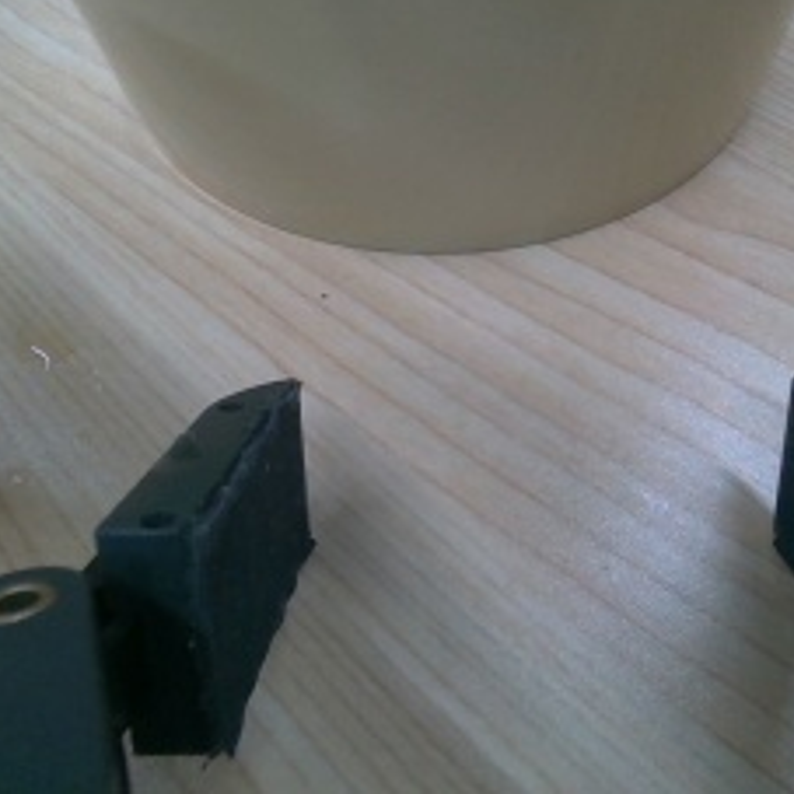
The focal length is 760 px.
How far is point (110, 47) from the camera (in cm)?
12.1
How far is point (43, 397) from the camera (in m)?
0.117
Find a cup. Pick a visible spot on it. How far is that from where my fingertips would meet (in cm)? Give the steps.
Where the fingertips would meet: at (538, 418), depth ≈ 11.2 cm
Cup: at (410, 103), depth ≈ 10.3 cm
Forward = object depth - fingertip depth = 10.3 - 11.2 = -0.9 cm
Right of the fingertips ≈ -1.8 cm
Down from the fingertips ≈ -4.3 cm
Distance = √(forward² + right² + down²) = √((-0.9)² + (-1.8)² + (-4.3)²) = 4.7 cm
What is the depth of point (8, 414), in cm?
11.5
